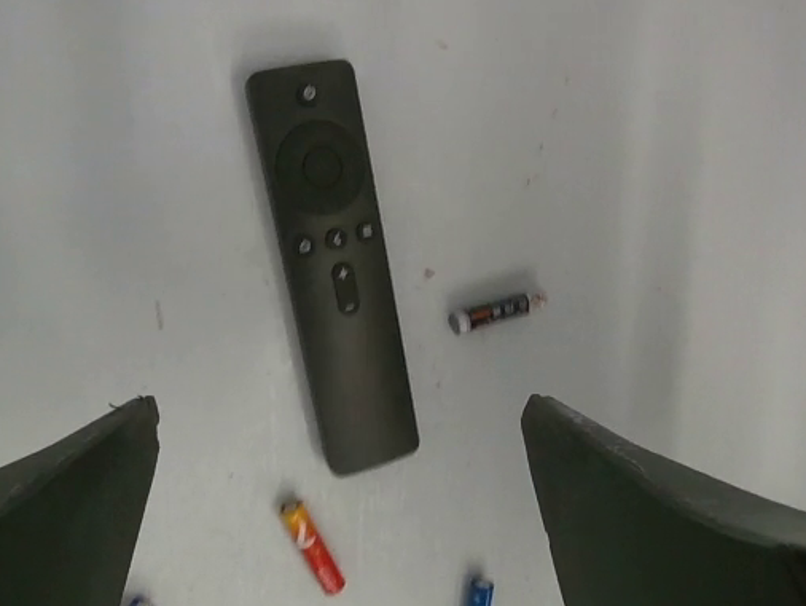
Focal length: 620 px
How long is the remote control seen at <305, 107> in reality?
Maybe 148 millimetres.
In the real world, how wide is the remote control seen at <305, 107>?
I'd put it at 37 millimetres.
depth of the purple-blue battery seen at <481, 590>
Maybe 278 millimetres.
